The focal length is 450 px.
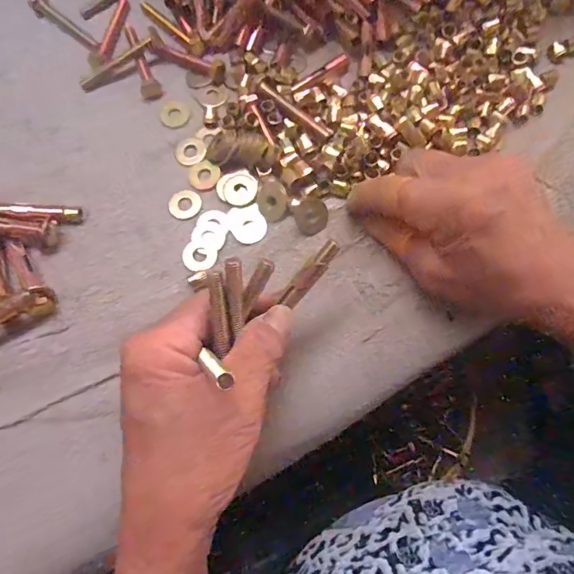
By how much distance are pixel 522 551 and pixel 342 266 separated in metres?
0.190

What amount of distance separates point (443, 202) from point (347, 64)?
0.146 meters

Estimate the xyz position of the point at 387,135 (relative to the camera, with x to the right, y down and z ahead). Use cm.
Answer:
(6.2, -9.3, 27.5)

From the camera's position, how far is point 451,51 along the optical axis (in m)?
0.294

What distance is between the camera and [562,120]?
29.2cm

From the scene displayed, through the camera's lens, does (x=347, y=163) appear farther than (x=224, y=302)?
Yes

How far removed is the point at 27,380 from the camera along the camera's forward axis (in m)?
0.246

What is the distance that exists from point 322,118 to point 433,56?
0.280 feet

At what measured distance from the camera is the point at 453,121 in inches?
11.19

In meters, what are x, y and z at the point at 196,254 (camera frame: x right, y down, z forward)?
(-0.054, -0.020, 0.271)

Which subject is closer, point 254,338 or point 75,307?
point 254,338

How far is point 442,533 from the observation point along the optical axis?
0.278m

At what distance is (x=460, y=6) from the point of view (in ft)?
0.978

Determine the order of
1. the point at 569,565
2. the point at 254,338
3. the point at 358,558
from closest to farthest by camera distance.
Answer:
1. the point at 254,338
2. the point at 569,565
3. the point at 358,558

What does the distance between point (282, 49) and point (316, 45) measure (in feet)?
0.081

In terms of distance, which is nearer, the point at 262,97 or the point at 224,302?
the point at 224,302

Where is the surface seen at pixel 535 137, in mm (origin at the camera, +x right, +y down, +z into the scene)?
(160, -96, 289)

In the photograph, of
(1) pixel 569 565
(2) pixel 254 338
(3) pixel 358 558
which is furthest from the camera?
(3) pixel 358 558

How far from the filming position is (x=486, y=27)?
0.294 m

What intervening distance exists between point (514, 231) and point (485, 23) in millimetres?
171

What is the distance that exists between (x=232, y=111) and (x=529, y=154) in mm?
194

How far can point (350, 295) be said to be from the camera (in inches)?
10.19

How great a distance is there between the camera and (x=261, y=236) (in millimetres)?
272
